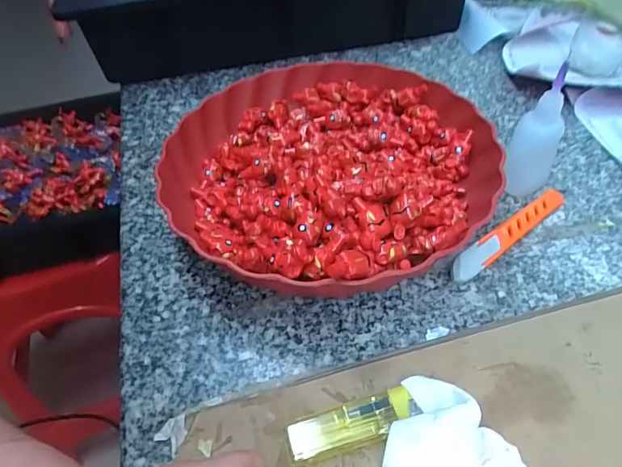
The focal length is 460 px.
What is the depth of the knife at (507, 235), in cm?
33.2
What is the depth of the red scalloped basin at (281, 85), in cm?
35.3
